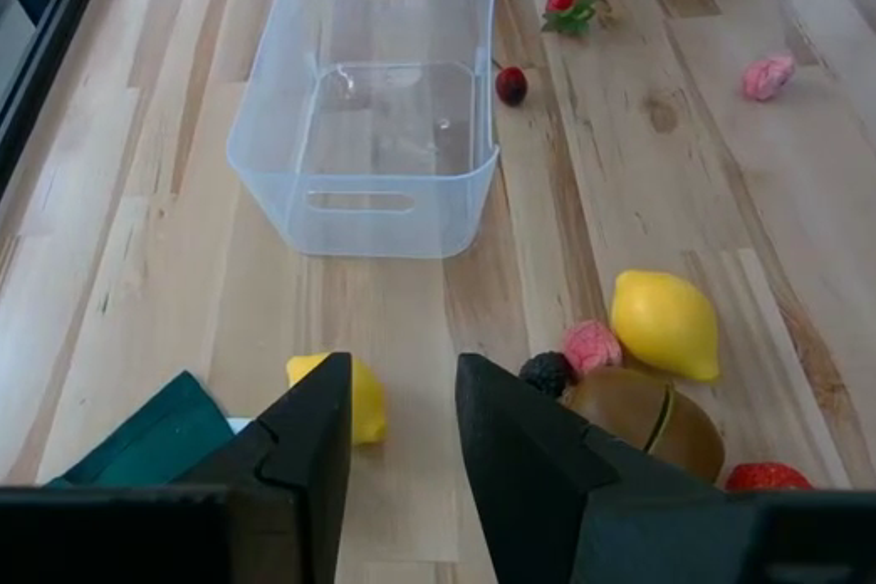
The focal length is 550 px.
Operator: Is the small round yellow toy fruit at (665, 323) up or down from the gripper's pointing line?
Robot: In the end effector's frame, pointing straight at the small round yellow toy fruit at (665, 323) requires the gripper to move down.
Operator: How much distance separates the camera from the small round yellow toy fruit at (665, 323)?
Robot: The distance from the camera to the small round yellow toy fruit at (665, 323) is 258 millimetres.
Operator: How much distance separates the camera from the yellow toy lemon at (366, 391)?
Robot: The distance from the camera to the yellow toy lemon at (366, 391) is 267 millimetres.
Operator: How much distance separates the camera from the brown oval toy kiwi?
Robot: The distance from the camera to the brown oval toy kiwi is 232 millimetres.
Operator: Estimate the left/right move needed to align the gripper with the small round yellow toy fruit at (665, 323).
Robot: For the fingers to line up with the small round yellow toy fruit at (665, 323), the hand should shift 133 millimetres to the right.
